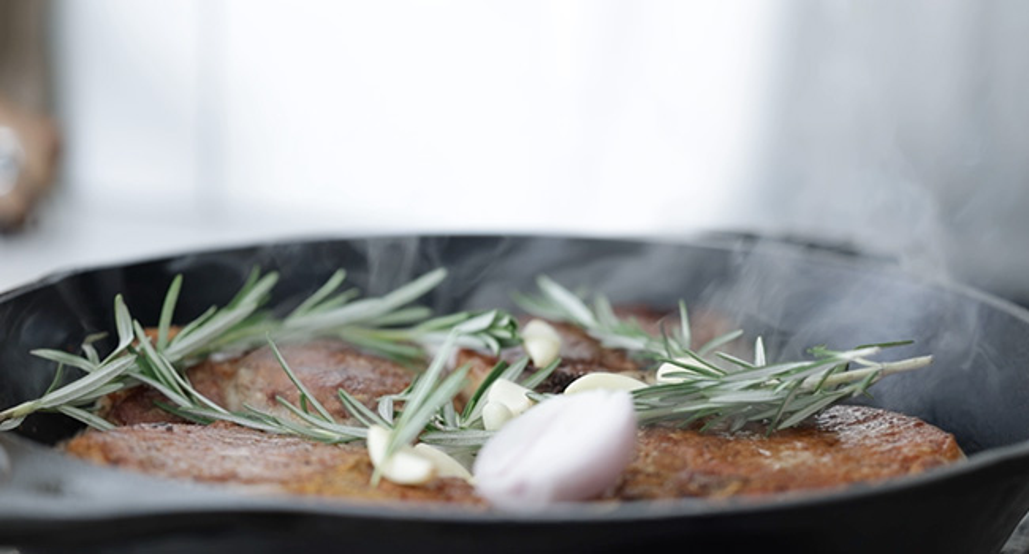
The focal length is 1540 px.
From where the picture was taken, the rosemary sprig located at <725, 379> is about 384 mm away.
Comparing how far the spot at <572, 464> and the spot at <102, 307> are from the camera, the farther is the spot at <102, 307>.
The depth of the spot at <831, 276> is 504 mm.
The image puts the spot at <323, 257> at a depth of 522 mm.
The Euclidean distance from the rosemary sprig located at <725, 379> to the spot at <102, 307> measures 192 mm.
